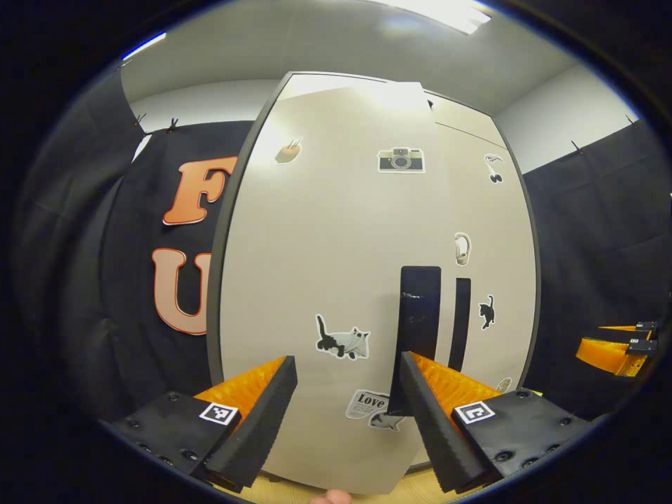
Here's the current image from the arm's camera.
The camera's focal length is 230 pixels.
Operator: Distance between the surface at column 170, row 248 and the surface at column 434, row 401 please
[m] Tell me briefly.
Robot: 0.949 m or so.
Operator: Please determine how far apart the surface at column 246, row 379 and the surface at column 533, row 252 are. [m] Tell me briefly.
Robot: 0.471 m or so.
Operator: How far into the scene is the surface at column 246, row 379, counting from the camera in m? Tell me briefly.
Robot: Somewhere near 0.104 m.
